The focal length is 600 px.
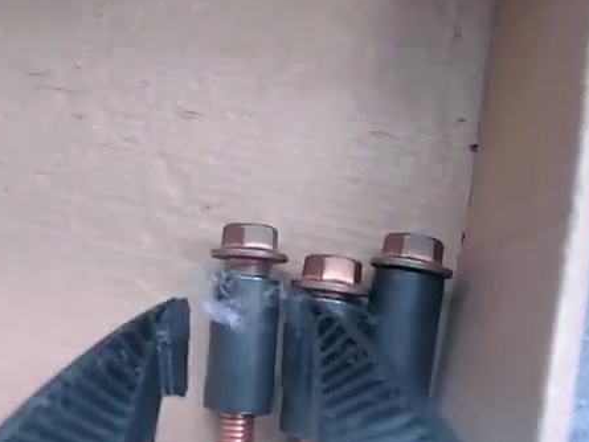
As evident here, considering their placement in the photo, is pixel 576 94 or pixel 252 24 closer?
pixel 576 94

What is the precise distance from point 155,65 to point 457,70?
9.9 cm

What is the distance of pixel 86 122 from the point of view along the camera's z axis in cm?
19.6

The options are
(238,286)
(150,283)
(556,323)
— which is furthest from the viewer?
(150,283)

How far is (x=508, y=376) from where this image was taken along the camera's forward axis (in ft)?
0.414

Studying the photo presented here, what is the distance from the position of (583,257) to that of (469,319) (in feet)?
0.168

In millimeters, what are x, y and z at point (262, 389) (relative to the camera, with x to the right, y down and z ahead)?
(-8, 43, 157)

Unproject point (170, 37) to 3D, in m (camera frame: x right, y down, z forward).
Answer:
(-0.042, -0.063, 0.201)

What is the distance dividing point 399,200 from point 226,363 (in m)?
0.072

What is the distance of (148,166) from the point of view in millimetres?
192

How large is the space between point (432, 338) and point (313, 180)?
5.9 cm

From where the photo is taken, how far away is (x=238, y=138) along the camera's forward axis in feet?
0.635

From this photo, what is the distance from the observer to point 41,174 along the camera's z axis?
7.58 inches

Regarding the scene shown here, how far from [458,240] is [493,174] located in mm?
25

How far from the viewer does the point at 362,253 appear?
18.4cm

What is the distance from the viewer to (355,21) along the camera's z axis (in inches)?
7.86

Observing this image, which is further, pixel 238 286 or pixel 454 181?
pixel 454 181

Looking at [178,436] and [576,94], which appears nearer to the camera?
[576,94]

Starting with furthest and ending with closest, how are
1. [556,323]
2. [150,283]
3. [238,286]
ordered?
[150,283] → [238,286] → [556,323]

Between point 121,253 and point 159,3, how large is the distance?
8.8 cm

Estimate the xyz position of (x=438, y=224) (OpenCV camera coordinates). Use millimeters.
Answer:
(43, 1, 185)

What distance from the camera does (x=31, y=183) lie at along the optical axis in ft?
0.630

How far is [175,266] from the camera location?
185 millimetres
